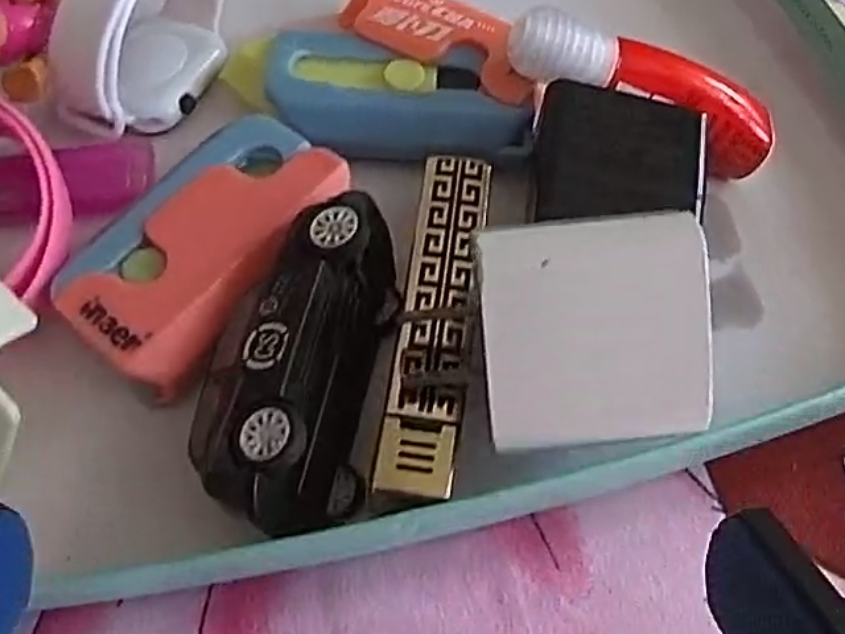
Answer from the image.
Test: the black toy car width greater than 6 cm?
no
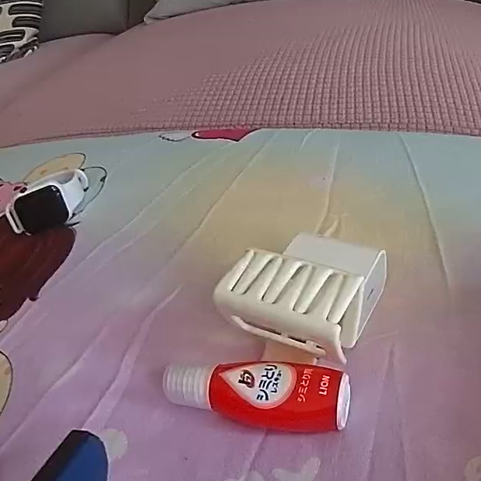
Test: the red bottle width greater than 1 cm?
yes
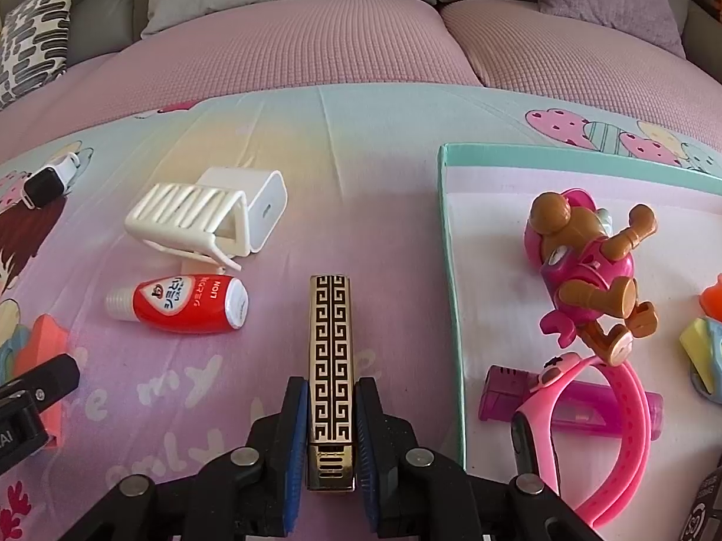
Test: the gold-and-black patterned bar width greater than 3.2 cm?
no
